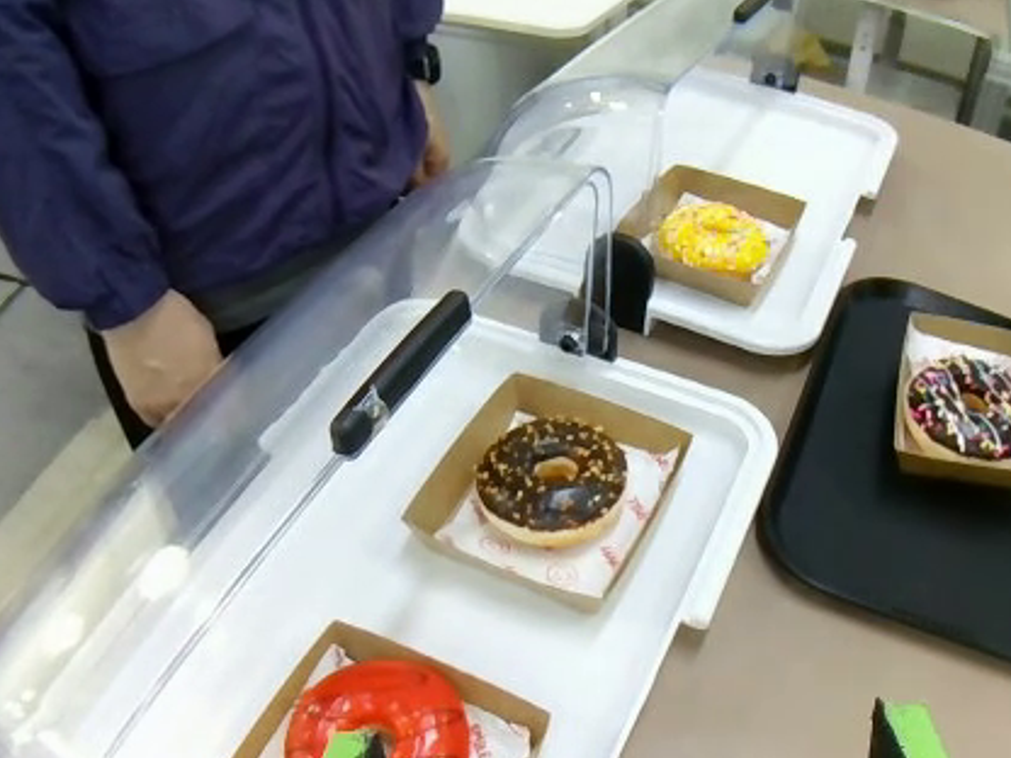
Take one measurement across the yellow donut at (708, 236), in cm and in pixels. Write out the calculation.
True span ≈ 9.0 cm
Opposite edges: (662, 226), (770, 248)
Span in the image = √((770 - 662)² + (248 - 226)²) = 110 px
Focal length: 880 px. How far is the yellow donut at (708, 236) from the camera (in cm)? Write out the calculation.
Depth = focal length · true span / span in the image = 880 · 9.0 / 110 = 72.0 cm
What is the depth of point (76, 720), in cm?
26.6
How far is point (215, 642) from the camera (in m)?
0.472
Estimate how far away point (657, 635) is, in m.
0.491
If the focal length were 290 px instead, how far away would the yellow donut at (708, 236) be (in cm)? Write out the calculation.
Depth = focal length · true span / span in the image = 290 · 9.0 / 110 = 23.7 cm
